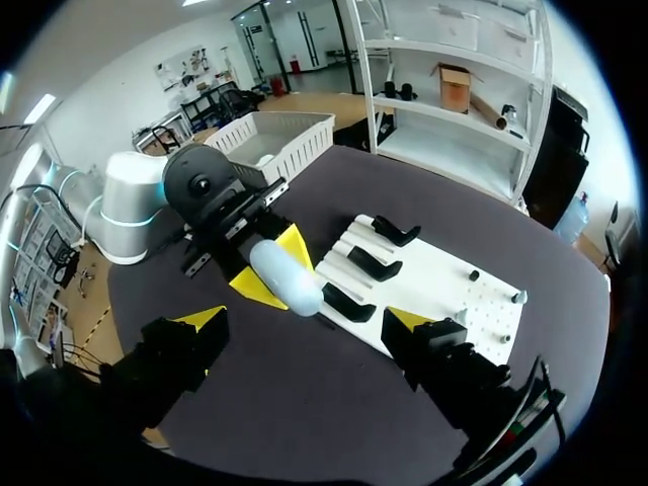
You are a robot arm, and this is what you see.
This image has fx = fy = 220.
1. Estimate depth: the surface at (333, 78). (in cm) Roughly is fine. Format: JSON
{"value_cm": 310}
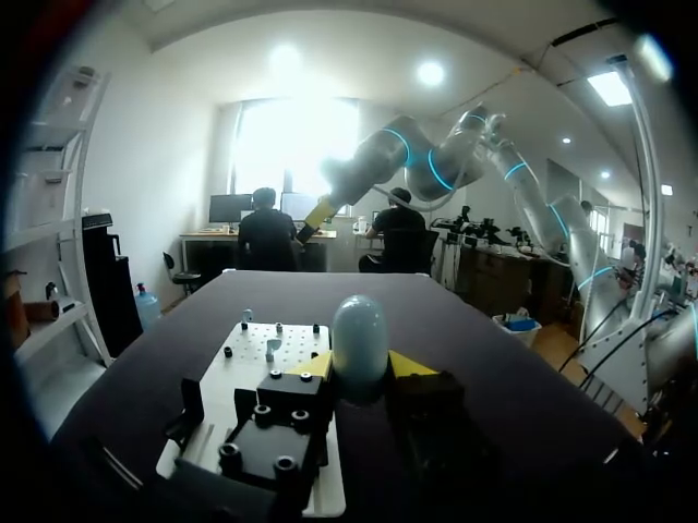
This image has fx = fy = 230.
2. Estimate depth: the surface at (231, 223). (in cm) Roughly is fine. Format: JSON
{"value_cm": 227}
